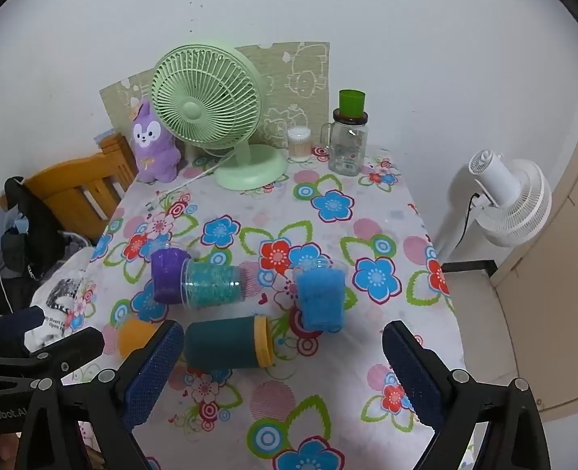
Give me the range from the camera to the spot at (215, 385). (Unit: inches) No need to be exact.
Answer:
11 inches.
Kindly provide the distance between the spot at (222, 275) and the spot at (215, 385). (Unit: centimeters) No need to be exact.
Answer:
15 centimeters
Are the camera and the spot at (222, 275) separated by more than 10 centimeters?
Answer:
Yes
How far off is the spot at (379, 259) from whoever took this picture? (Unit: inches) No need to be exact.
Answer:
15 inches.
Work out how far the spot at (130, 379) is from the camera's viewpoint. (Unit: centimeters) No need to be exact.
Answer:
The depth is 6 centimeters.
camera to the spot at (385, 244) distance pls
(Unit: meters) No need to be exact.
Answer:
The camera is 0.41 meters from the spot at (385, 244).
